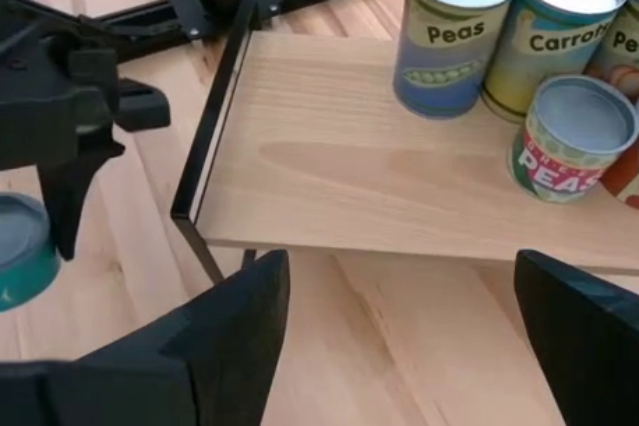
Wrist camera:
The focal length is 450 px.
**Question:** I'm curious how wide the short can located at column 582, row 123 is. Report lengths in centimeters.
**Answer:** 5.6 cm

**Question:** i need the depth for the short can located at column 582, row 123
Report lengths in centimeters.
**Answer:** 28.0 cm

